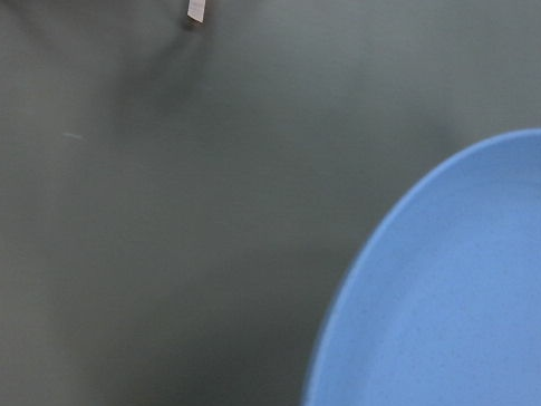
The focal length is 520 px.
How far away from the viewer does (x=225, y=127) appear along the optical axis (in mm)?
252

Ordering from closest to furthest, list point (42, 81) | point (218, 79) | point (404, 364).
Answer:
point (404, 364) → point (42, 81) → point (218, 79)

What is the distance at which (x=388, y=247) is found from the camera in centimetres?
18.0

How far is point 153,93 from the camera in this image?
24.2 cm

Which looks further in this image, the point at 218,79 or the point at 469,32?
the point at 469,32

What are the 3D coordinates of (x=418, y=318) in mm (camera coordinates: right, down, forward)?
(54, 42, 190)

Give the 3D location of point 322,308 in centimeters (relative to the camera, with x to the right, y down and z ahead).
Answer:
(2.6, 5.3, 26.3)

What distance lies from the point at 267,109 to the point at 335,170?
0.047m

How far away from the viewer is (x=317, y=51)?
27.1 cm

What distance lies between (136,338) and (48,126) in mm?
102

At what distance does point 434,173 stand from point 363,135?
98 mm

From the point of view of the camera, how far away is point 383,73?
28.2 cm

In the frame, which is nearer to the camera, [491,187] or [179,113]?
[491,187]

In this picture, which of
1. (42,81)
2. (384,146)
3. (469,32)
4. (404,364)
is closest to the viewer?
(404,364)

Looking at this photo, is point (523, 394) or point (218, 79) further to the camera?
point (218, 79)

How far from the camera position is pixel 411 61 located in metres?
0.289

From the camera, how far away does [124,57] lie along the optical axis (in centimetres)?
23.9

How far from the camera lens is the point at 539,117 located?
0.315 m

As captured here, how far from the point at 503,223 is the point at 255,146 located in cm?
11.7

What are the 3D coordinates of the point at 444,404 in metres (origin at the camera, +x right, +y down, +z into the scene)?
(0.063, 0.074, 0.191)

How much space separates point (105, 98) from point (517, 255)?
0.189m

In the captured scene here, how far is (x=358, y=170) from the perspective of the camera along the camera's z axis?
0.274 meters

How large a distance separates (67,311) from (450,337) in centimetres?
15.8
